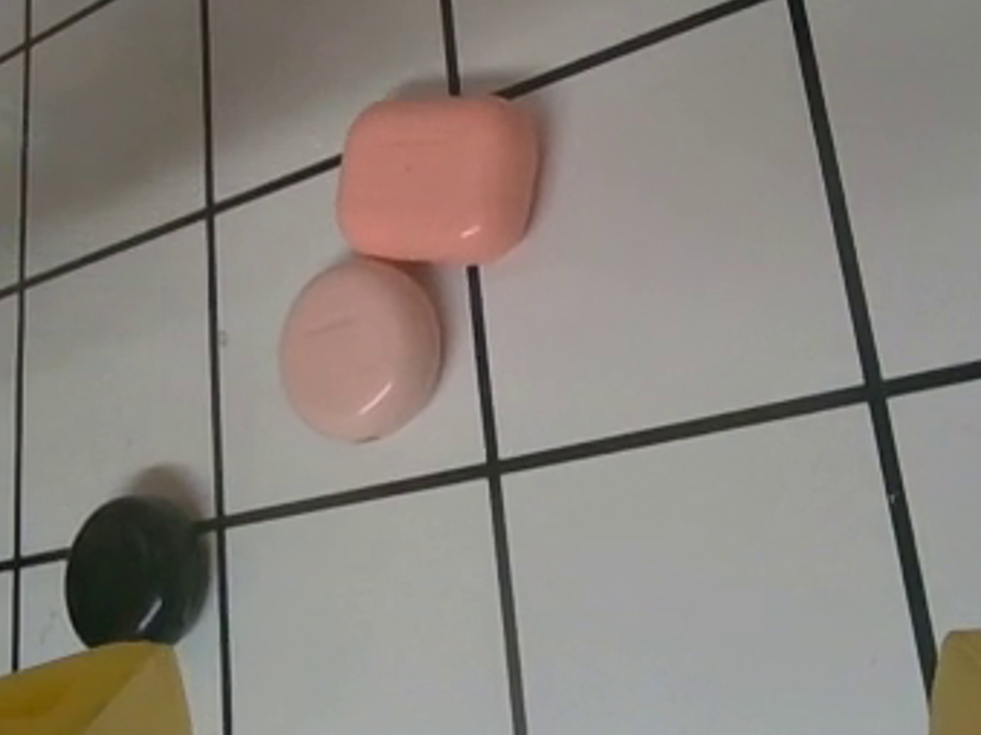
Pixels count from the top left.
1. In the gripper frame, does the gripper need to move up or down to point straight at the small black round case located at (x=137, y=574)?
down
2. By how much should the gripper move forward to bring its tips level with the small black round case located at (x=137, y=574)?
191 mm
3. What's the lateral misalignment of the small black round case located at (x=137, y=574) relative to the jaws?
118 mm to the left
